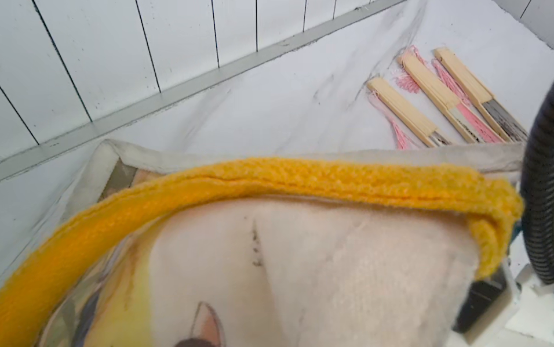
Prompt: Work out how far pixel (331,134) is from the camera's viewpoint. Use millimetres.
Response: 449mm

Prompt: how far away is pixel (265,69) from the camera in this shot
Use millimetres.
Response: 502mm

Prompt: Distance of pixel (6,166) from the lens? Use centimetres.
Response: 41cm

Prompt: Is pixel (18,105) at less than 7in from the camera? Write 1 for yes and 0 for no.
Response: 0

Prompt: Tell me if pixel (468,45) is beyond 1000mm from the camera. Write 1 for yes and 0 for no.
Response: 0

